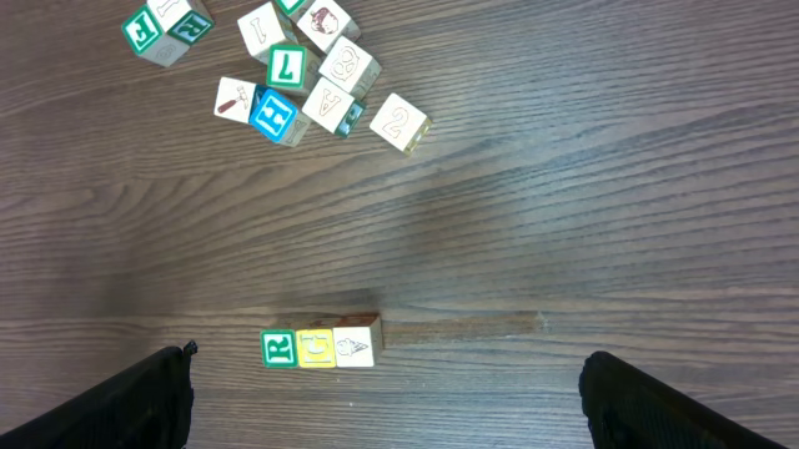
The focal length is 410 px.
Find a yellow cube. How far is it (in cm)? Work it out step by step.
Location: (316, 347)
Edges: (315, 329), (315, 367)
Size in the image = 367 − 329 = 38 px
True size ≈ 2.9 cm
Distance = focal length × true size ÷ size in the image = 410 × 2.9 ÷ 38 = 31.3 cm
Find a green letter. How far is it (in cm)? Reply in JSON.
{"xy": [277, 347], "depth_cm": 31.4}
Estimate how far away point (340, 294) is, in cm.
33.2
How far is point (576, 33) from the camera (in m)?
0.281
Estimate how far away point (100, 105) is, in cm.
37.0
